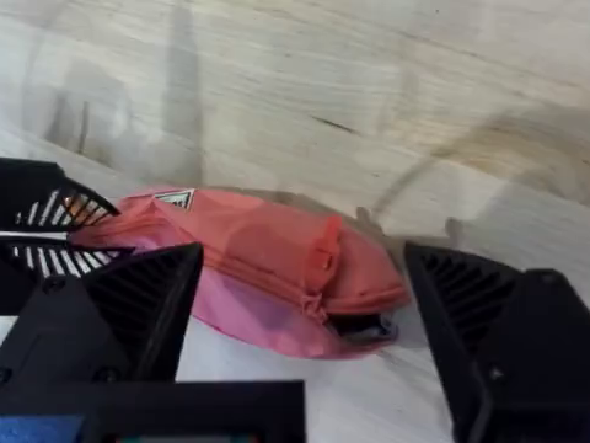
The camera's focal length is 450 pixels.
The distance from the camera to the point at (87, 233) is 272 mm.
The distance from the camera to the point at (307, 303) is 225 mm.
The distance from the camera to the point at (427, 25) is 270 mm.
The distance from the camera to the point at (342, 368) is 315 mm.
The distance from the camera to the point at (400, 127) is 282 mm.
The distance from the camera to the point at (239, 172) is 329 mm.
